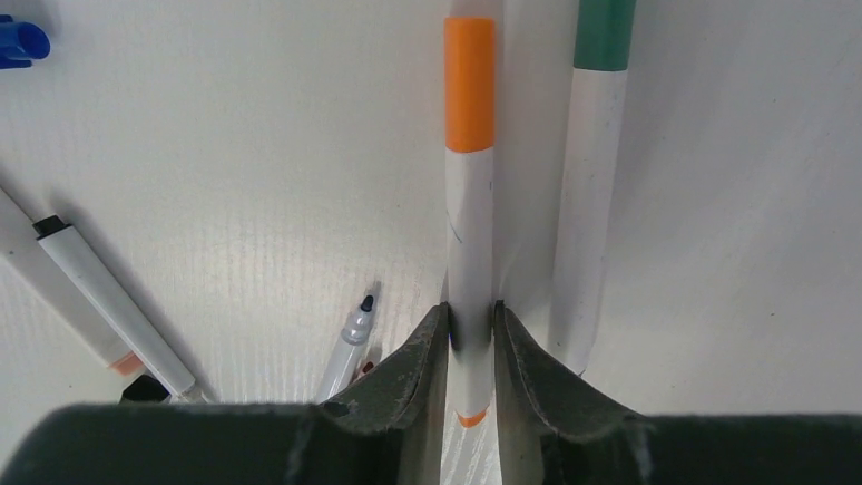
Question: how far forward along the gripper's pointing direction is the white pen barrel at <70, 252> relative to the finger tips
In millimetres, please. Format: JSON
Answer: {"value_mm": 19}

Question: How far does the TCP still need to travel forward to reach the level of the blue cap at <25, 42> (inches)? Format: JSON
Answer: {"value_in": 1.6}

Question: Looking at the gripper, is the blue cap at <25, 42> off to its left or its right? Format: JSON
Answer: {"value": "left"}

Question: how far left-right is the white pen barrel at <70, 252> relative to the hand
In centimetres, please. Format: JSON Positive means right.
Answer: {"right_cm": -13.0}

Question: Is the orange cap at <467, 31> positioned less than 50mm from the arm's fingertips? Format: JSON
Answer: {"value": false}

